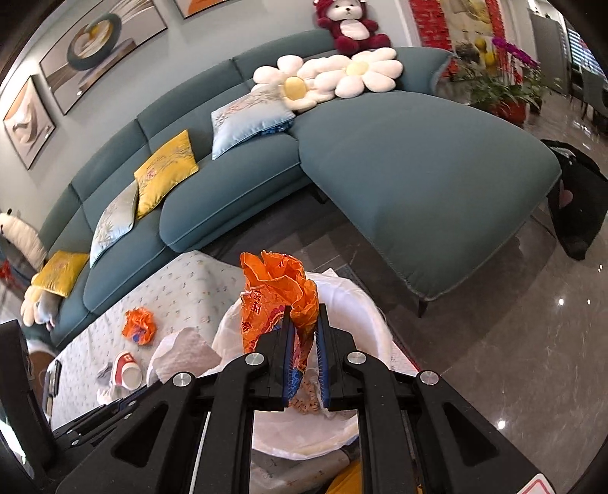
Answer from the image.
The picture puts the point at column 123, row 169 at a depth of 1121 millimeters.
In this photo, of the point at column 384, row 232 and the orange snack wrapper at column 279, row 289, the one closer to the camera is the orange snack wrapper at column 279, row 289.
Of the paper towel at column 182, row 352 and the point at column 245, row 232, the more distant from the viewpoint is the point at column 245, row 232.
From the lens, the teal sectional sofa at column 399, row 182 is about 504 millimeters away.
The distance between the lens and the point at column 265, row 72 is 1070 millimeters.
